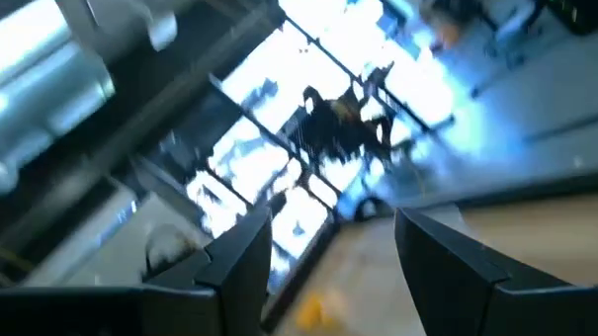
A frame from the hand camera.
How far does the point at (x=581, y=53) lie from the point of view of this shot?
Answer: 2180 mm
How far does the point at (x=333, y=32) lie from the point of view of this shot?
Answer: 3485 mm
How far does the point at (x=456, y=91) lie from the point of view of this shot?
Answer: 3545 mm
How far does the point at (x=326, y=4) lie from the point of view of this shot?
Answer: 3445 mm
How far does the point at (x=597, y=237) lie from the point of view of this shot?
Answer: 271 mm
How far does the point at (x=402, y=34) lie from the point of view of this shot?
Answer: 3581 mm
